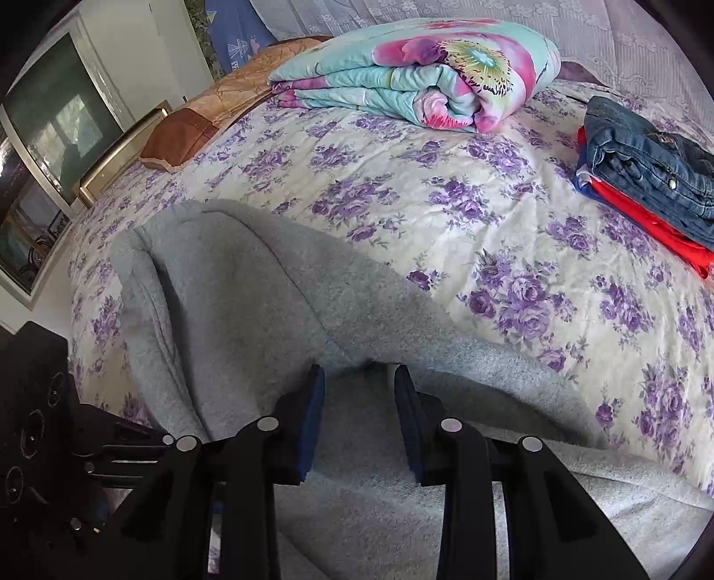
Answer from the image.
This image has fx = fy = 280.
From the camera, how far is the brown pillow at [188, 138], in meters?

0.387

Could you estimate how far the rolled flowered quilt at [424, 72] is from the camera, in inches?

8.6

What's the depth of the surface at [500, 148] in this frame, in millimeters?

226

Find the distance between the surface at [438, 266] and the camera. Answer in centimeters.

17.9

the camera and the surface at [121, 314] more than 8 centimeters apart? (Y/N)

Y

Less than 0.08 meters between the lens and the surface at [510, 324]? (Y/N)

N

